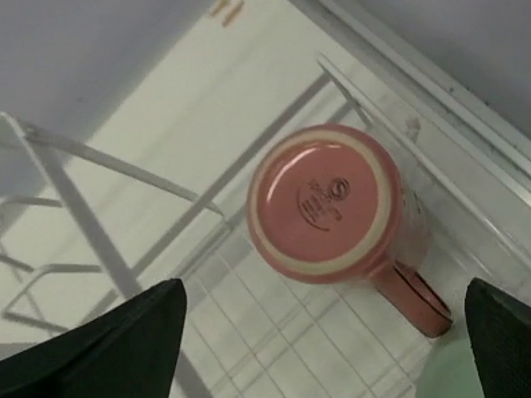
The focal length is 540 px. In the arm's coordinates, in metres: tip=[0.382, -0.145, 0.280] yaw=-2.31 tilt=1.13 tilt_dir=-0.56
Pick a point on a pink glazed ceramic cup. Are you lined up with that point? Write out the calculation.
Pink glazed ceramic cup: at (335, 217)
Where the gripper would land if lowered straight down: (424, 298)
Error right in the picture: about -0.036 m
Error up in the picture: about 0.039 m
Picture right, in the arm's axes = (cos(yaw), sin(yaw)) = (cos(-2.31), sin(-2.31)) = (-0.674, -0.739)
Picture up, in the arm's axes = (-sin(yaw), cos(yaw)) = (0.739, -0.674)
Move = error right * picture right + error up * picture up = -0.036 * (-0.674, -0.739) + 0.039 * (0.739, -0.674) = (0.053, 0.000) m
Target = tip + move = (0.382, -0.145) + (0.053, 0.000) = (0.435, -0.145) m
Length of the move = sqrt(0.053^2 + 0.000^2) = 0.053 m
Lined up (within 0.02 m)? 0.053 >= 0.02, so no
